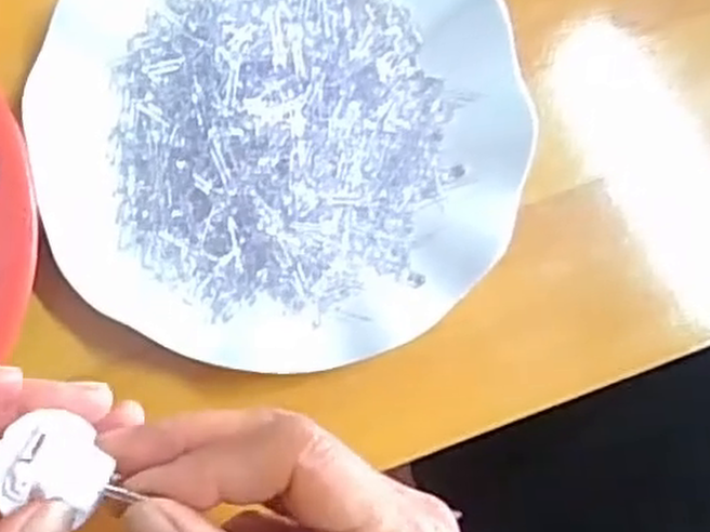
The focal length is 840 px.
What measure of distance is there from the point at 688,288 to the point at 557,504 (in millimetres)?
145

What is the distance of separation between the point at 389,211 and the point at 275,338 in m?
0.065

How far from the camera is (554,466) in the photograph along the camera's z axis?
48.6 centimetres

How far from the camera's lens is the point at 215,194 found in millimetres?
305

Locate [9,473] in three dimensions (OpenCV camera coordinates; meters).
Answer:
(-0.092, 0.055, 0.209)

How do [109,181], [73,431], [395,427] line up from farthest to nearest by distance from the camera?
[395,427] > [109,181] > [73,431]

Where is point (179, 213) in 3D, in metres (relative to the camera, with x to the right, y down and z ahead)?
(-0.066, -0.020, 0.306)

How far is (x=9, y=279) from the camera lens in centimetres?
28.7

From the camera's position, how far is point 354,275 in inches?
12.41

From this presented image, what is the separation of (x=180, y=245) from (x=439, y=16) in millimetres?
134

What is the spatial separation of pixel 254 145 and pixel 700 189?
207 mm

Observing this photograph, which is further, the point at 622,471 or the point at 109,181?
the point at 622,471

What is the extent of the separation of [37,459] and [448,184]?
18.6cm

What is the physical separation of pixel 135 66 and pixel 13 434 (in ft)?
0.521

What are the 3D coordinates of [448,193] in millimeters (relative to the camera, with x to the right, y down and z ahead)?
(33, -28, 329)

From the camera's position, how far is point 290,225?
0.308m

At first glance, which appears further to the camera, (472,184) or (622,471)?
(622,471)

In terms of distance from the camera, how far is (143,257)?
30.2 centimetres

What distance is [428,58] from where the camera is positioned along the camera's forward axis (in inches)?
13.23

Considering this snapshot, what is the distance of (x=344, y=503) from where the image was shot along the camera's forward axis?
209 millimetres

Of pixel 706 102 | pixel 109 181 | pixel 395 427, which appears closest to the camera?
pixel 109 181

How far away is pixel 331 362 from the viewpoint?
1.006 feet

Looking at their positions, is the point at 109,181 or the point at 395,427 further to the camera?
the point at 395,427
